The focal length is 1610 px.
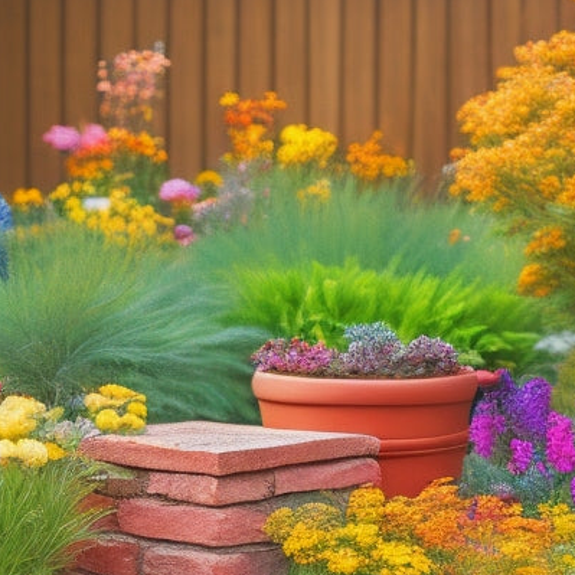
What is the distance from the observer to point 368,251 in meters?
6.03

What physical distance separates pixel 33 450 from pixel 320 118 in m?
6.33

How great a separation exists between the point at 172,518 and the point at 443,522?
676 millimetres

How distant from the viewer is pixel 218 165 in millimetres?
9660

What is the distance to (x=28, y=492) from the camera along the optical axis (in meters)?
3.54

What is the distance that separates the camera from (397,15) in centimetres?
980

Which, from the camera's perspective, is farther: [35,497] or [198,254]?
[198,254]

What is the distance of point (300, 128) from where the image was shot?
872 cm

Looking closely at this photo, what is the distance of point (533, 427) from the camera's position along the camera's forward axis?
15.9 feet

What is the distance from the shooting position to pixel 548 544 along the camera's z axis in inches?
162

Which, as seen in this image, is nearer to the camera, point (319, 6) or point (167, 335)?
point (167, 335)

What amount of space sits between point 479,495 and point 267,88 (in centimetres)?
537

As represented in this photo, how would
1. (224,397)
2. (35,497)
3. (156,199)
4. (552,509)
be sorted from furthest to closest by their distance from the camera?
(156,199) → (224,397) → (552,509) → (35,497)

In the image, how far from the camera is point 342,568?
12.3 ft

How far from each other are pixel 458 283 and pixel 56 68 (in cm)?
485

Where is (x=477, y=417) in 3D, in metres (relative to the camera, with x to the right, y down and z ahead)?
(0.59, 0.40, 4.93)

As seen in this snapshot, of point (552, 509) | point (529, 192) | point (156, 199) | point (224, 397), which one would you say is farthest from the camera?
point (156, 199)

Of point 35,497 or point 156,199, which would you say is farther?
point 156,199

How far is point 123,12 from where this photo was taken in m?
9.70

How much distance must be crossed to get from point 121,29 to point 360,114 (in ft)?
4.97

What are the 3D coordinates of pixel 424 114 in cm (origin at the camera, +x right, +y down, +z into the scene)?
(83, -105, 984)

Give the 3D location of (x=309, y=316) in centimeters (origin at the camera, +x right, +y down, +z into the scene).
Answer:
(7, 9, 507)

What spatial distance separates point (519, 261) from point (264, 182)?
6.15ft
